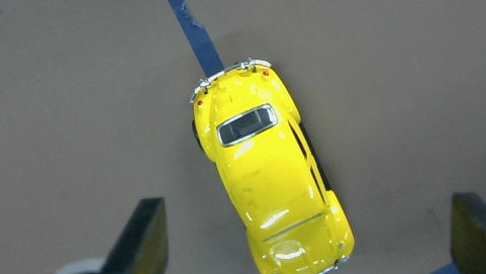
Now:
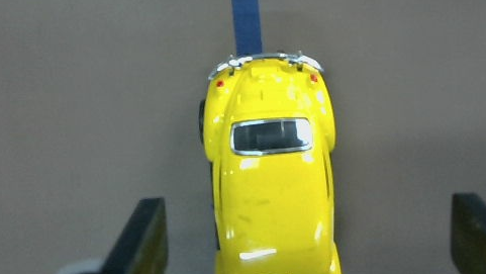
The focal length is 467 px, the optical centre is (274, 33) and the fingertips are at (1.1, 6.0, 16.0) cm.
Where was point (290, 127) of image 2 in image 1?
[261, 115]
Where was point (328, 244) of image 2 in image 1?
[316, 187]
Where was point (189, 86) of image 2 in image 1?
[179, 114]
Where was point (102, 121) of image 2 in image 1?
[125, 164]
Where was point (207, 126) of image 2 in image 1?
[202, 137]
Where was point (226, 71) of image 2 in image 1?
[201, 92]
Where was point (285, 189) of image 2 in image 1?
[269, 158]
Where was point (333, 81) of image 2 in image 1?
[283, 71]
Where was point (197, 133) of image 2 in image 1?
[197, 146]
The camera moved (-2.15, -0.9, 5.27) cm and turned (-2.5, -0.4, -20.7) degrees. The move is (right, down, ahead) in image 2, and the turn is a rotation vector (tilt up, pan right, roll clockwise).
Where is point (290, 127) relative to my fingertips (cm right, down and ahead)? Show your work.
In image 1: (261, 115)
Lens distortion: small
Corrected for the turn = (261, 115) rotated by (2.5, 0.4, 20.7) degrees = (240, 85)
Disparity in x = 240 - 290 = -50 px
Pixels from centre = 240 - 274 = -34 px
Depth = (focal length * move right - pixels from centre * move ahead) / disparity = (467 * (-2.15) - (-34) * 5.27) / (-50) = (-1004.05 - (-179.18)) / (-50) = -824.87 / (-50) = 16.5 cm
Right of the camera = (x - centre x) * depth / focal length = (290 - 274) * 16.5 / 467 = 0.6 cm
Down from the camera = (y - centre y) * depth / focal length = (127 - 33) * 16.5 / 467 = 3.3 cm
Offset = (right, down, depth) - fingertips = (0.6, 3.3, 16.5) - (1.1, 6.0, 16.0) = (-0.5, -2.7, 0.5) cm
Would the fingertips close on that exact spot? no
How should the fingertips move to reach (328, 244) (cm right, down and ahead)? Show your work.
In image 1: (316, 187)
Lens distortion: small
Corrected for the turn = (316, 187) rotated by (2.5, 0.4, 20.7) degrees = (266, 171)
Disparity in y = 171 - 244 = -73 px
Pixels from centre = 171 - 33 = 138 px
Depth = (focal length * move down - pixels from centre * move ahead) / disparity = (467 * (-0.9) - 138 * 5.27) / (-73) = (-420.3 - 727.26) / (-73) = -1147.56 / (-73) = 15.7 cm
Right of the camera = (x - centre x) * depth / focal length = (328 - 274) * 15.7 / 467 = 1.8 cm
Down from the camera = (y - centre y) * depth / focal length = (244 - 33) * 15.7 / 467 = 7.1 cm
Offset = (right, down, depth) - fingertips = (1.8, 7.1, 15.7) - (1.1, 6.0, 16.0) = (0.7, 1.1, -0.3) cm
Would the fingertips close on that exact spot? maybe
